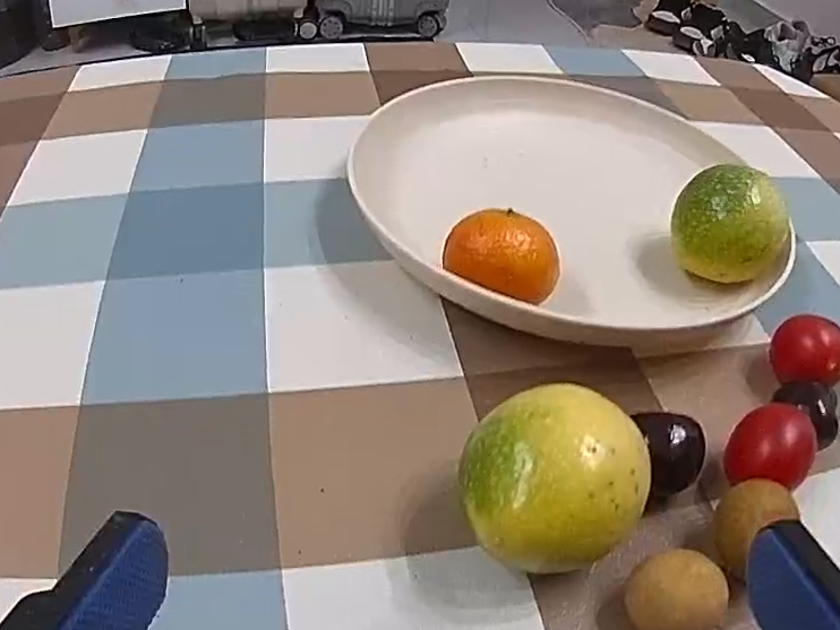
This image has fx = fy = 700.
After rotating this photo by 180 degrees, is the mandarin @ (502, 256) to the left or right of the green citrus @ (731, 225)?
Right.
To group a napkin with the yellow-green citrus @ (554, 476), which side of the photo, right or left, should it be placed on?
Right.
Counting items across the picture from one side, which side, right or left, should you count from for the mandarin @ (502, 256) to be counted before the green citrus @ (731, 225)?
Left.
